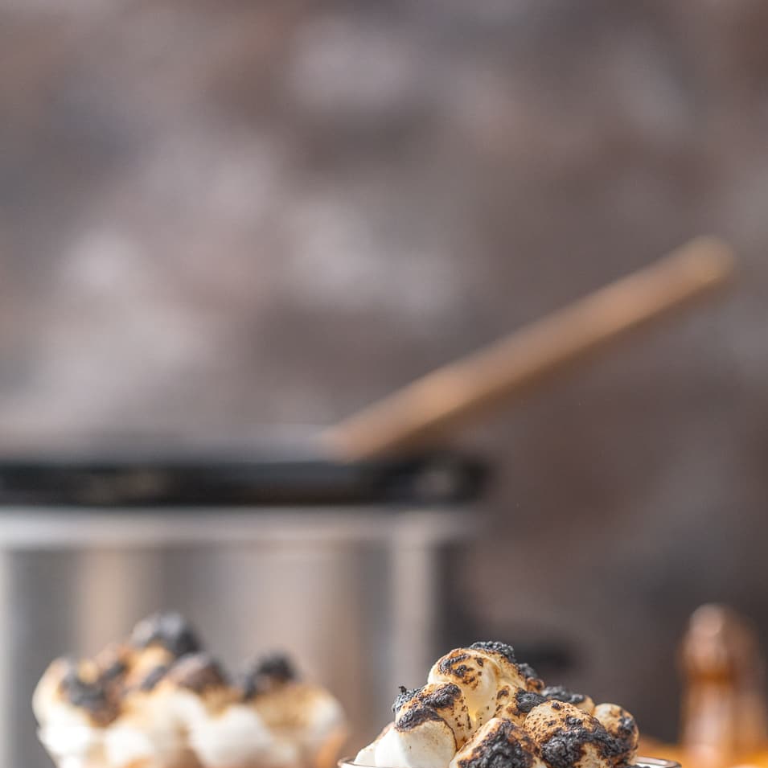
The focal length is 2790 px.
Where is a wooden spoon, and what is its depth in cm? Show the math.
Location: (531, 355)
Opposite edges: (333, 454), (732, 251)
Apparent span = √((732 − 333)² + (454 − 251)²) = 448 px
Actual span ≈ 13.5 cm
Depth = focal length × actual span ÷ apparent span = 2790 × 13.5 ÷ 448 = 84.1 cm
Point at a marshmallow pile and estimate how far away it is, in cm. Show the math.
Location: (182, 708)
Opposite edges: (34, 696), (342, 719)
Apparent span = √((342 − 34)² + (719 − 696)²) = 309 px
Actual span ≈ 7.5 cm
Depth = focal length × actual span ÷ apparent span = 2790 × 7.5 ÷ 309 = 67.7 cm
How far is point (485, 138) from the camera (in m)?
1.014
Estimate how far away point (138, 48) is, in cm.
101.0
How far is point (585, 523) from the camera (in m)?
1.018
